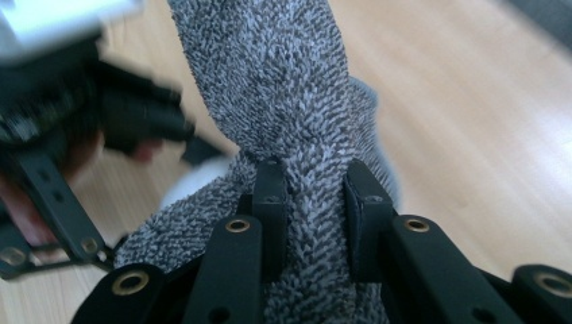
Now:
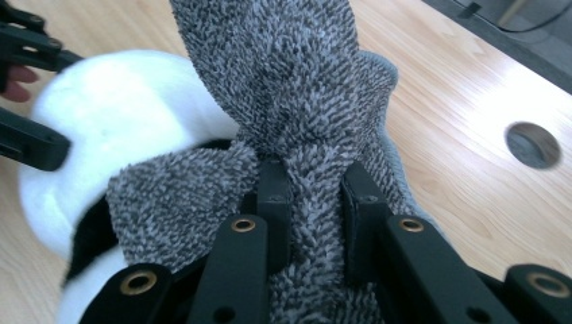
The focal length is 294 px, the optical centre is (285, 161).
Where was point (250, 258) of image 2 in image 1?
on the gripper
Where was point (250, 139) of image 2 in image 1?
moved
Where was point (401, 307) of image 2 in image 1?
on the gripper
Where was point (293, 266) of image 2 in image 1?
moved
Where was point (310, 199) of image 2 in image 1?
moved
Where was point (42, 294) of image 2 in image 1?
out of view
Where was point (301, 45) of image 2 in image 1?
moved
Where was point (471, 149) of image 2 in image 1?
out of view
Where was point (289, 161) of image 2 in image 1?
moved
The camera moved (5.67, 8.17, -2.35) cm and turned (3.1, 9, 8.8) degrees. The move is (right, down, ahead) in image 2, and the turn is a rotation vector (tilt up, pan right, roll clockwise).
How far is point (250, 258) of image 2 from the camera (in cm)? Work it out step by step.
Match in image 1: it moves with the camera, so can't triangulate
Depth ≈ 5.9 cm
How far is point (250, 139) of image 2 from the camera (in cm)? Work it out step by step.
Match in image 1: it moved, so can't triangulate
Depth ≈ 9.8 cm
